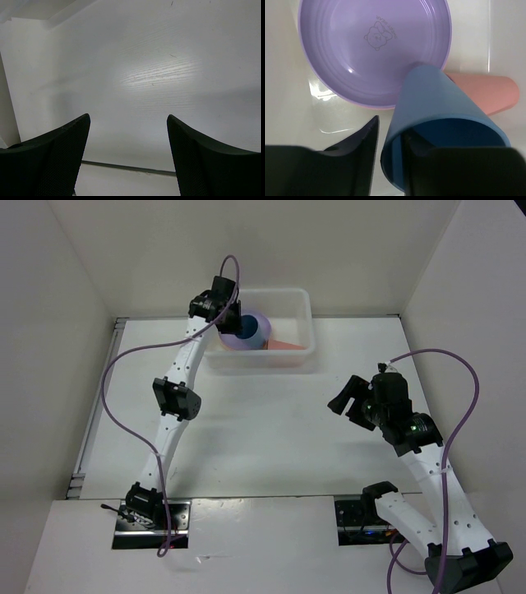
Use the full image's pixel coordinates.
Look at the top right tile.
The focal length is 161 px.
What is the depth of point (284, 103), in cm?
18.8
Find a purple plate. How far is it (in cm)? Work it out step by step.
Pixel: (371, 41)
Edge pixels: (306, 54), (447, 54)
Apparent size = 447 - 306 = 141 px
Real size ~ 19.2 cm
Depth = focal length * real size / apparent size = 161 * 19.2 / 141 = 21.9 cm
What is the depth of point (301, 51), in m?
0.229
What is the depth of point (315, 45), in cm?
21.1
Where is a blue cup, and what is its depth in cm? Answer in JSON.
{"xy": [440, 102], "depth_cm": 11.4}
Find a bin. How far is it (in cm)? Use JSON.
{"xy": [289, 102], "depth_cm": 19.7}
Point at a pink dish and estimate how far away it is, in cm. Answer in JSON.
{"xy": [489, 91], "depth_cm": 23.1}
